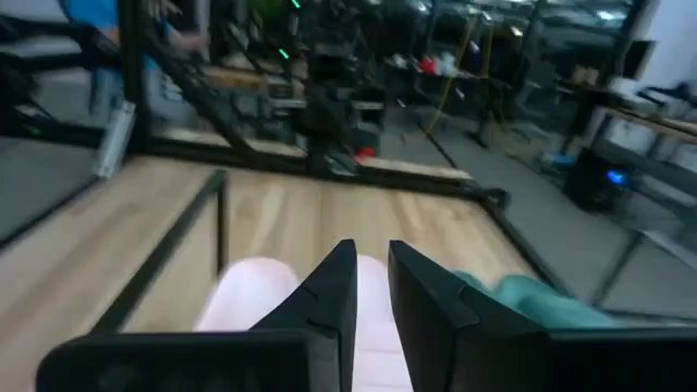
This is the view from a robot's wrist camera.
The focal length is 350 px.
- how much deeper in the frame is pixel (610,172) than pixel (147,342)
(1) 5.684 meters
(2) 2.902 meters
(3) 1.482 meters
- (2) 2.902 meters
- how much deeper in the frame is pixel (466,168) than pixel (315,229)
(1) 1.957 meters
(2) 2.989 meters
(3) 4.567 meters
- (2) 2.989 meters
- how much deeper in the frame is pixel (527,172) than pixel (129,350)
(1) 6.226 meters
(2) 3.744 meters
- (2) 3.744 meters
